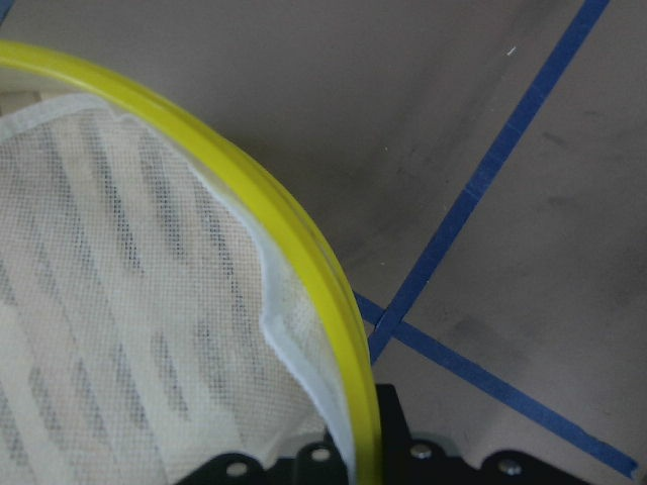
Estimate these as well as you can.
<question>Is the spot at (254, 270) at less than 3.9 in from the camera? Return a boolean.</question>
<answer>false</answer>
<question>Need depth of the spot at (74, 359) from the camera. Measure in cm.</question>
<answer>19.1 cm</answer>
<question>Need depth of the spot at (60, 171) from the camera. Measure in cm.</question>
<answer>18.3 cm</answer>
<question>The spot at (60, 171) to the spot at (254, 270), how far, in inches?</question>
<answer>3.4 in</answer>
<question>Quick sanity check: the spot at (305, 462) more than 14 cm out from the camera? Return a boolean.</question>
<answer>false</answer>
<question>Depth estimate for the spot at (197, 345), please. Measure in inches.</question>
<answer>7.4 in</answer>
